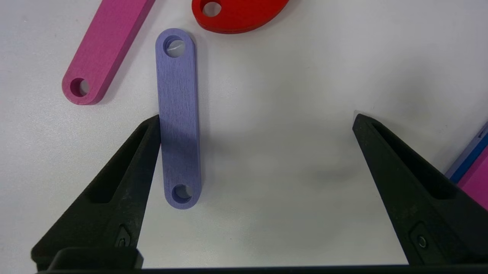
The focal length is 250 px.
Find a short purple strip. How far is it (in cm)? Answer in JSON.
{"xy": [178, 121], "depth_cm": 12.0}
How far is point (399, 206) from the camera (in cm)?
8.4
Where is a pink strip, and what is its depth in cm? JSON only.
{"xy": [104, 49], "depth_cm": 11.5}
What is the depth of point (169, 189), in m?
0.124
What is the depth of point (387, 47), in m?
0.122
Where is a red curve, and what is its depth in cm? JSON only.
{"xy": [236, 15], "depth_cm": 11.5}
